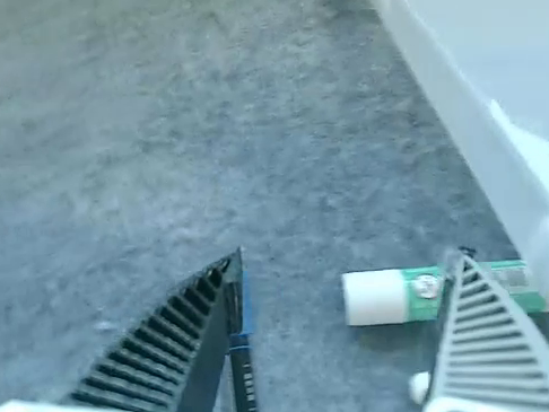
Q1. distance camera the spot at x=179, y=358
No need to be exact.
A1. 0.09m

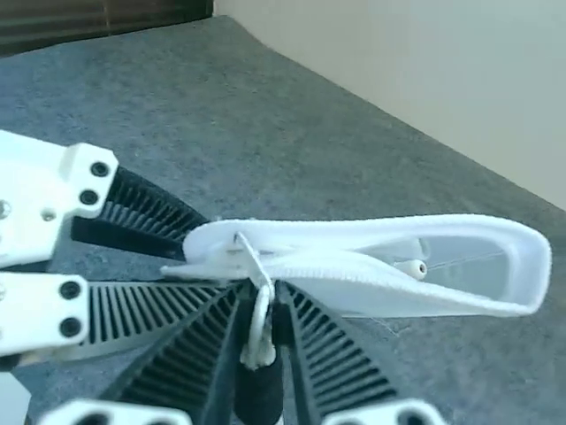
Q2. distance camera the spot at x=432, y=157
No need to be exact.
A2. 0.49m

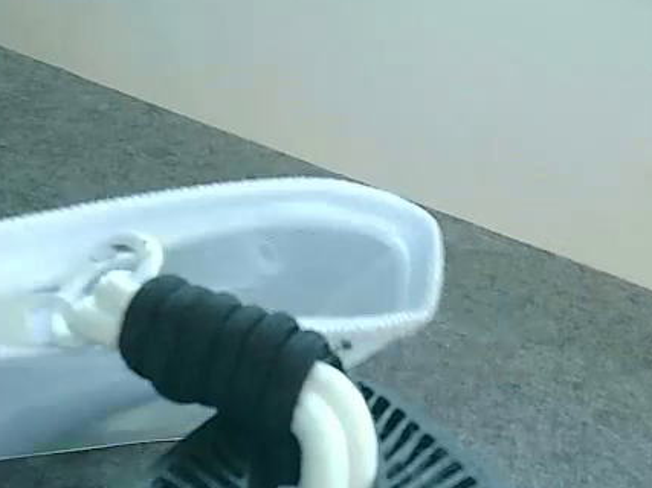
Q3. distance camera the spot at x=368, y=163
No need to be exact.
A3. 0.55m

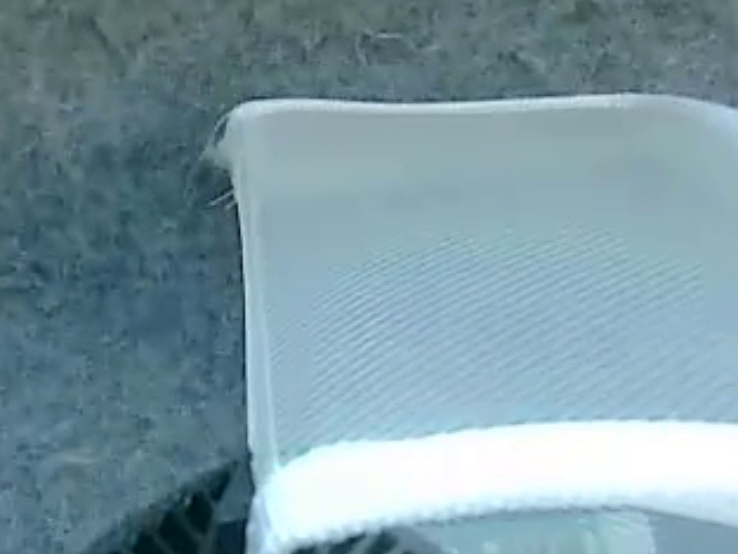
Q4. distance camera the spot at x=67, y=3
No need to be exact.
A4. 0.31m

